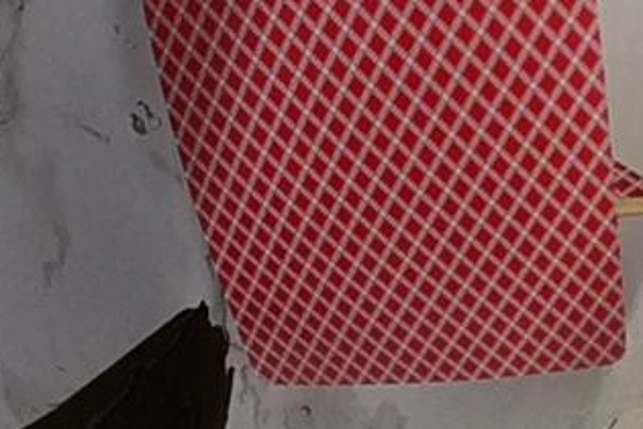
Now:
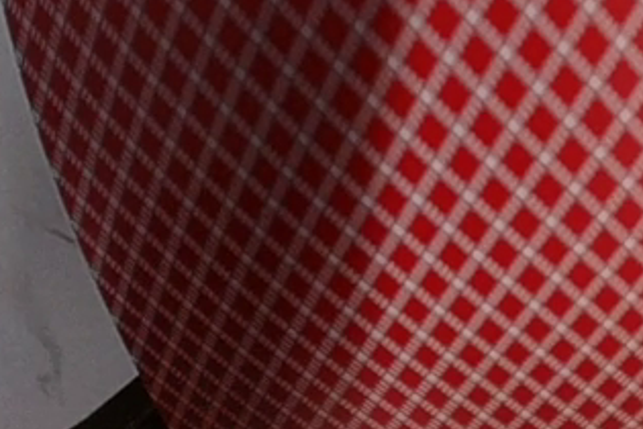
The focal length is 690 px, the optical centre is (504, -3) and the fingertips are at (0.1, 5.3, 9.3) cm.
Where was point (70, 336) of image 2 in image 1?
[81, 223]
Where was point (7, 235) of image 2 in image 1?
[43, 133]
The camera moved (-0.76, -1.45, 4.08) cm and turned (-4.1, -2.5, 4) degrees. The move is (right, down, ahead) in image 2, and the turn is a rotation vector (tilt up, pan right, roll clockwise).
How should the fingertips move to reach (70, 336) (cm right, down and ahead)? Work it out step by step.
Match in image 1: (81, 223)
Lens distortion: too large to triangulate
Depth by eye: about 10.2 cm
Right of the camera: about -8.2 cm
Down from the camera: about 6.4 cm
Offset = (right, down, depth) - fingertips = (-8.2, 6.4, 10.2) - (0.1, 5.3, 9.3) = (-8.3, 1.1, 0.9) cm
Between the fingers? no
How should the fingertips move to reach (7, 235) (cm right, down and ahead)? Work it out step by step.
Match in image 1: (43, 133)
Lens distortion: too large to triangulate
Depth by eye: about 9.7 cm
Right of the camera: about -9.0 cm
Down from the camera: about 4.3 cm
Offset = (right, down, depth) - fingertips = (-9.0, 4.3, 9.7) - (0.1, 5.3, 9.3) = (-9.1, -1.0, 0.4) cm
Between the fingers? no
